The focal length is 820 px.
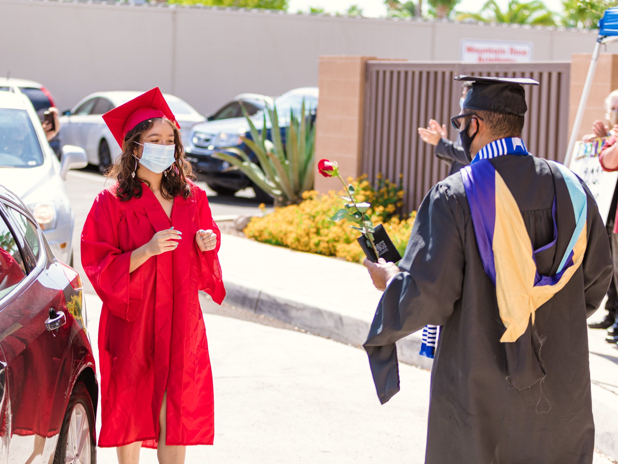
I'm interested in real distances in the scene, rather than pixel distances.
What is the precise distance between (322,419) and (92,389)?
1.76 m

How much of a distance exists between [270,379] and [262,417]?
0.74 metres

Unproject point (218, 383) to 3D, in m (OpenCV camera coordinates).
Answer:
(-0.61, 1.03, 5.55)

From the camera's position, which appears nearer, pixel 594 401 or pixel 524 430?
pixel 524 430

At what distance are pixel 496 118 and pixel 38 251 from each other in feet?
6.63

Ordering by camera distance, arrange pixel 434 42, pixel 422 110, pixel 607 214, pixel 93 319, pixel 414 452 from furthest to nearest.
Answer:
pixel 434 42 > pixel 422 110 > pixel 93 319 > pixel 607 214 > pixel 414 452

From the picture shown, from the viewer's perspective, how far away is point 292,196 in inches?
454

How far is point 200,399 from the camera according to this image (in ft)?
11.5

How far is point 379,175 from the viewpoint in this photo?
10639 mm

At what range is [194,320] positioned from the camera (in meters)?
3.50

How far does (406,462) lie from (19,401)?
2368 millimetres

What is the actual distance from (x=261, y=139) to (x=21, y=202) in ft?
26.5

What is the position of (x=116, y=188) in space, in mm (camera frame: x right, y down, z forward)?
(-820, -186, 3492)

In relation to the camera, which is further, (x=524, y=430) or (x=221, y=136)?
(x=221, y=136)

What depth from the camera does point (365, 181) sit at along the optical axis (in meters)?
10.4

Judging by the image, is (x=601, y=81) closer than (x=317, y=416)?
No

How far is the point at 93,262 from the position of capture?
340 centimetres

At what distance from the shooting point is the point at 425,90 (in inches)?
401

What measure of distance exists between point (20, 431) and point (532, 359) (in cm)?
166

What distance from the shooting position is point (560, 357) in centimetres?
278

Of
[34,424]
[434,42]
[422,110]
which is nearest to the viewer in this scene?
[34,424]

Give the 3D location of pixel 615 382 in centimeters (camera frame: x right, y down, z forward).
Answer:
(186, 91, 494)

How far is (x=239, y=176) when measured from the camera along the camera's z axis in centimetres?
1477
